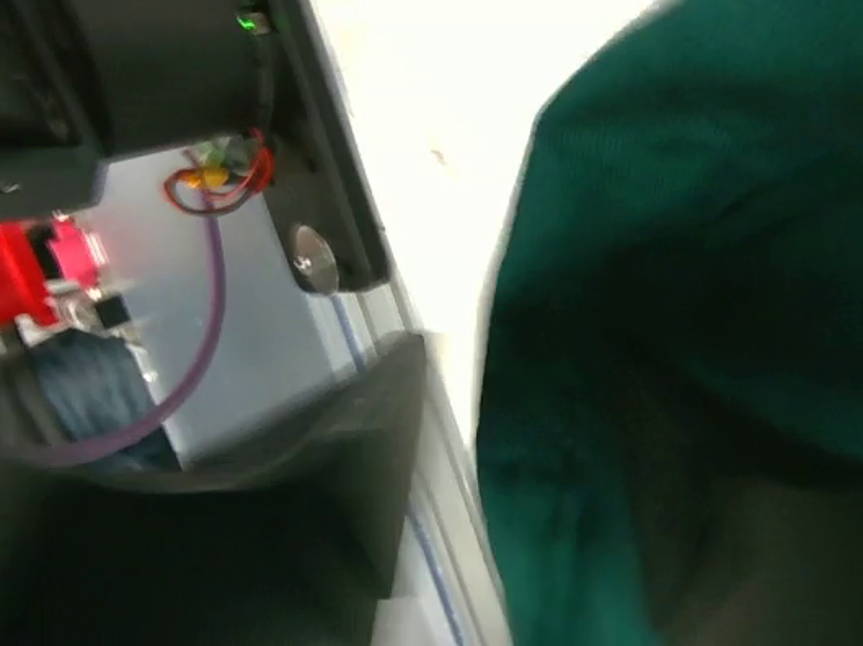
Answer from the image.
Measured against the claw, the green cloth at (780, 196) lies right.
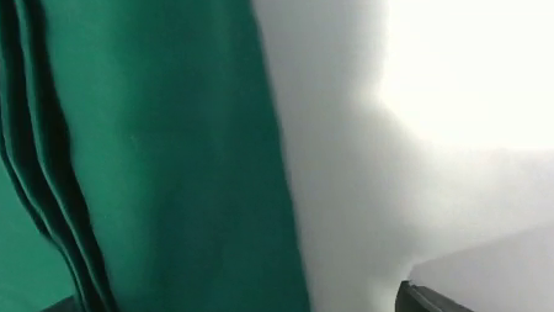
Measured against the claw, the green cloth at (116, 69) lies left.
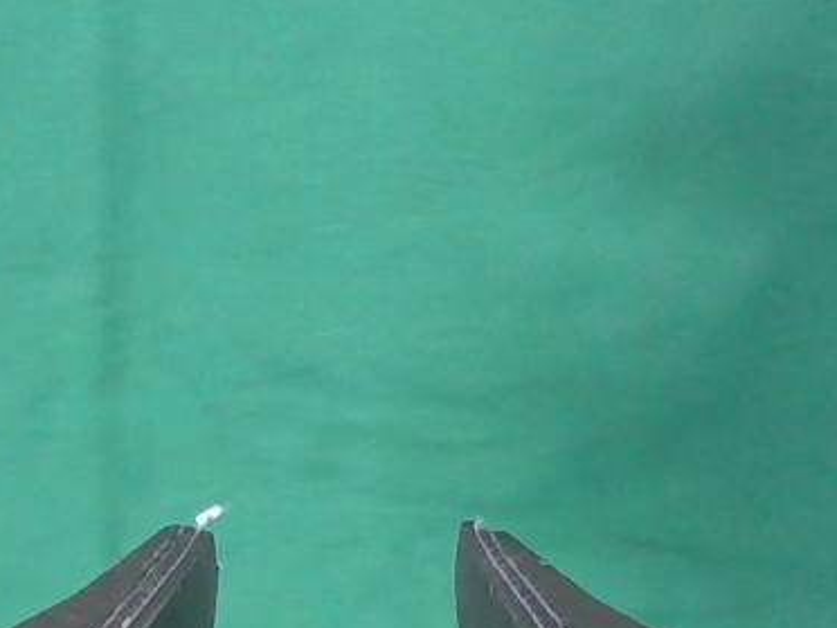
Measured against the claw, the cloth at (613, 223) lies right.
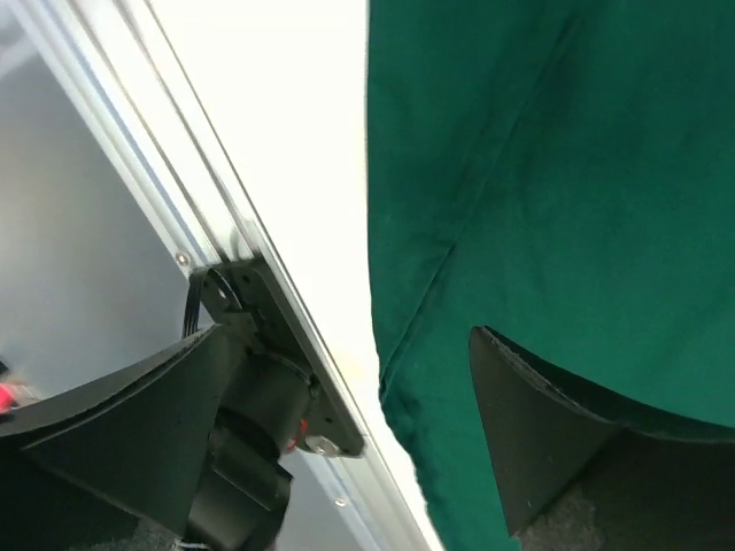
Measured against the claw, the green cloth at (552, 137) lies right.
